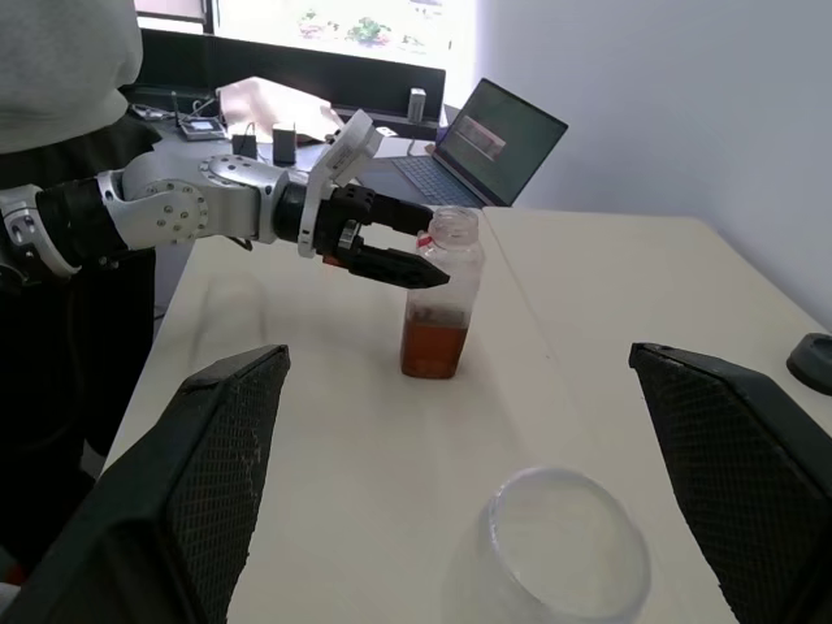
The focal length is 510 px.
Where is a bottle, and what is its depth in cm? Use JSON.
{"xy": [437, 312], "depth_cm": 39.9}
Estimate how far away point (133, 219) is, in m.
0.348
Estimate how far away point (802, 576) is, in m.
0.060
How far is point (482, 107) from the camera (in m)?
1.085
